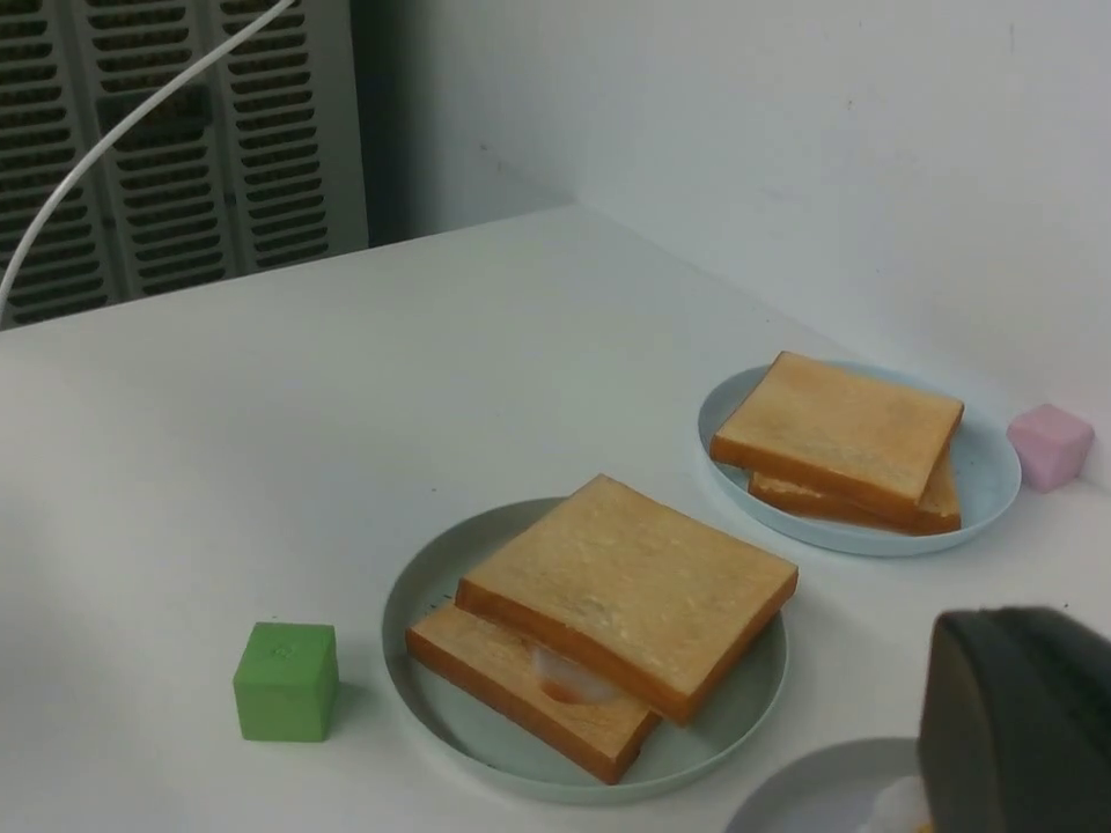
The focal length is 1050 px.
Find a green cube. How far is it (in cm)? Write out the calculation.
Position in the image: (287, 682)
Opposite edges: (285, 623), (285, 742)
Size in the image = 742 - 623 = 119 px
True size ≈ 4.9 cm
Depth = focal length * true size / size in the image = 1050 * 4.9 / 119 = 43.2 cm
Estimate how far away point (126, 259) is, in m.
1.11
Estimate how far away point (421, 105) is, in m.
1.17
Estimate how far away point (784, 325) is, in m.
0.78
